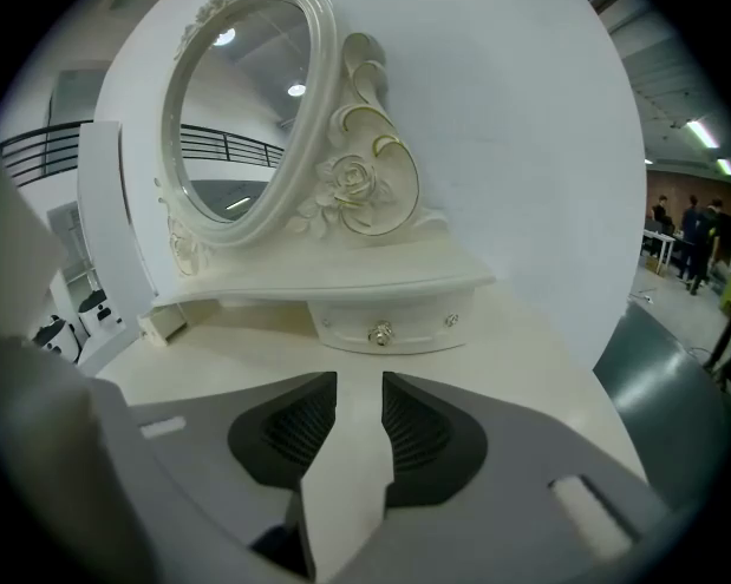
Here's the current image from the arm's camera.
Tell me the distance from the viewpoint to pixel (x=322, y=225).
0.26 m
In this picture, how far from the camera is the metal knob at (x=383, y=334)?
0.18 m
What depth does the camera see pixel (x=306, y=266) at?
0.25 m
